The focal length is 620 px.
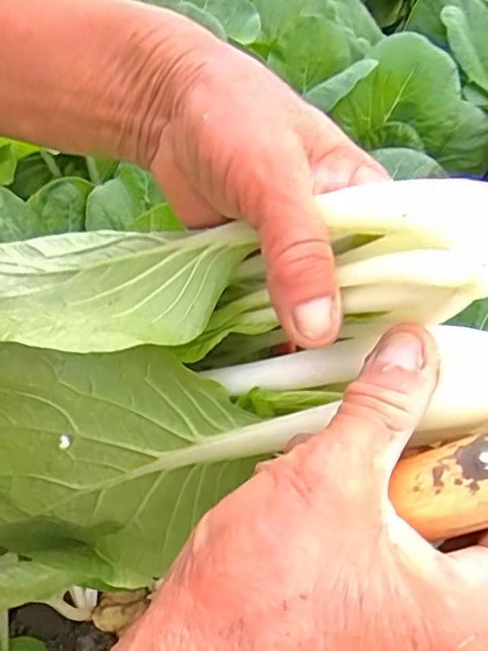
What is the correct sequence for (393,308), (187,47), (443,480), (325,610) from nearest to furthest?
(325,610), (443,480), (393,308), (187,47)

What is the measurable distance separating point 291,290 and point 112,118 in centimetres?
10.4

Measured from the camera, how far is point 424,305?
189 millimetres

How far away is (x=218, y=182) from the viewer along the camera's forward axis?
21.3 cm

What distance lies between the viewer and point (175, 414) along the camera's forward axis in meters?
0.24

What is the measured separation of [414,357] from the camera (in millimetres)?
185

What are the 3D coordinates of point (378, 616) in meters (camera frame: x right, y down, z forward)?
(0.033, 0.071, 0.145)

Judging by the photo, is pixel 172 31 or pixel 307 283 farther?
pixel 172 31

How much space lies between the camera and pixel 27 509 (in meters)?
0.27

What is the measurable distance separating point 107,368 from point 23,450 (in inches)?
2.15

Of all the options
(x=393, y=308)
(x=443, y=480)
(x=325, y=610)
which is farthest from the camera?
(x=393, y=308)

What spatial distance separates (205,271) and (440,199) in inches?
3.60

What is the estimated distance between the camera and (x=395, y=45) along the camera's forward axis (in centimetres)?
67.2

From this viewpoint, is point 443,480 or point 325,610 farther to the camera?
point 443,480

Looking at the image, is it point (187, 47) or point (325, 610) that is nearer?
point (325, 610)

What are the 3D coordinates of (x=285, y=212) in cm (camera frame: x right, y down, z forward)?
(1.3, -3.4, 19.9)

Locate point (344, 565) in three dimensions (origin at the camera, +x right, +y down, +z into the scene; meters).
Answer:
(0.025, 0.059, 0.147)

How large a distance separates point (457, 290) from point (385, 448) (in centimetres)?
4.9

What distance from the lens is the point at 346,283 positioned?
0.21 meters

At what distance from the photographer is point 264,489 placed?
160 millimetres

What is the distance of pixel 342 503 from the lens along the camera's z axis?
0.15 metres

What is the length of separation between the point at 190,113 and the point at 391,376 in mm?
111

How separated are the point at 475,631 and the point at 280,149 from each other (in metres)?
0.15
